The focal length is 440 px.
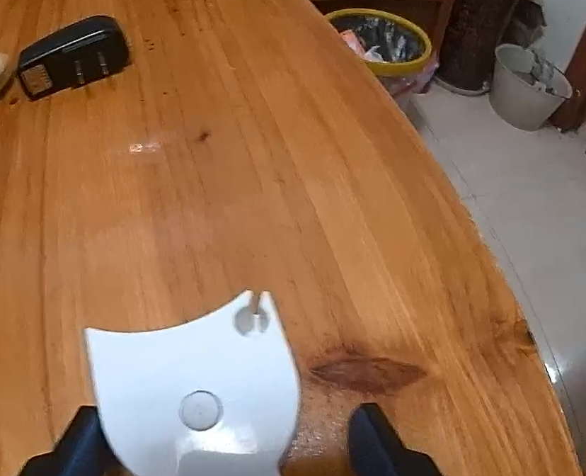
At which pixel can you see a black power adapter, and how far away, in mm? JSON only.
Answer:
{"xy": [74, 57], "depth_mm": 192}

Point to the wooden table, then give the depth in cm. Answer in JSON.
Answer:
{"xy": [260, 152], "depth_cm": 18.1}

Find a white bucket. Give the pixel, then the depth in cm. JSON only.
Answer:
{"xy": [524, 90], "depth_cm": 114.1}

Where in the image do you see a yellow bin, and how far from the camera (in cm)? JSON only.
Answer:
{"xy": [379, 35], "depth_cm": 100.6}

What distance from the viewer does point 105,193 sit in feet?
0.54

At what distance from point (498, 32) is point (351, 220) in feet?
4.32

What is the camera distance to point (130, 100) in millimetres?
199

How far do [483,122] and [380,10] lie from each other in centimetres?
49.5

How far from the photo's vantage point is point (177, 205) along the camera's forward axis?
0.537ft

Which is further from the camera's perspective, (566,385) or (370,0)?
(370,0)

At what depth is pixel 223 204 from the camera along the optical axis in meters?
0.17

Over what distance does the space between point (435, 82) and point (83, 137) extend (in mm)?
1375

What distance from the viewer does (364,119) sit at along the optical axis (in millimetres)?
197

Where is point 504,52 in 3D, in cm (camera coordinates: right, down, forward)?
(70.1, -62.0, 122.1)

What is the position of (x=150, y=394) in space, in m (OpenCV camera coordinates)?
(-0.037, 0.040, 0.104)

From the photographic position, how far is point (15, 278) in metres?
0.14

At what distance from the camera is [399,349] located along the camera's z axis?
0.14 metres

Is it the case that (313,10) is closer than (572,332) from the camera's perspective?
Yes

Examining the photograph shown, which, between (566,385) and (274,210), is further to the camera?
(566,385)

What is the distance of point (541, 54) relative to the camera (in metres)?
1.22

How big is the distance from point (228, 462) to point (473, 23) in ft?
4.45
